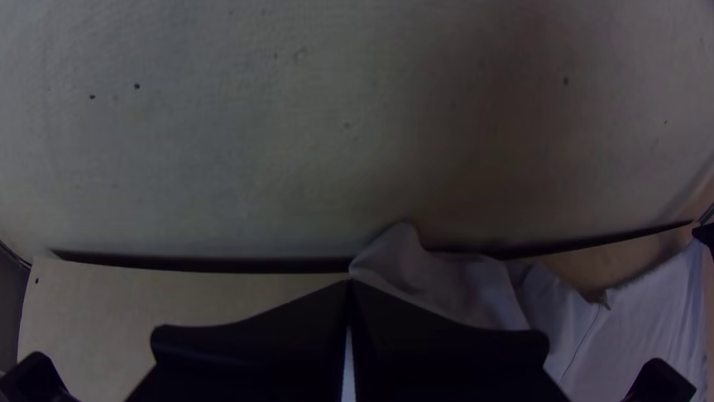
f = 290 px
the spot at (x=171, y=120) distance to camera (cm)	10.3
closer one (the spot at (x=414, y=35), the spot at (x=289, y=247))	spot at (x=414, y=35)
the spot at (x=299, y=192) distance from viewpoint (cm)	15.2
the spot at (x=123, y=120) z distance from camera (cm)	9.6
